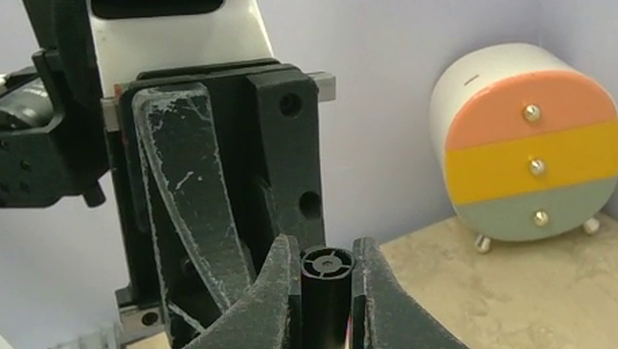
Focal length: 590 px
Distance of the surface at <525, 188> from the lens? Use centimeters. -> 75.5 centimeters.
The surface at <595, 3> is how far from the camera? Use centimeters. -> 77.9 centimeters.
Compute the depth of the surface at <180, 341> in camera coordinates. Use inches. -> 8.2 inches.
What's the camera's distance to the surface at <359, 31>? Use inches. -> 31.7 inches.
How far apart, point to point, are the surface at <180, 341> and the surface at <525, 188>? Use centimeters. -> 63.9 centimeters.
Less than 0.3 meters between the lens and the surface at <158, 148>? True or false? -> True.
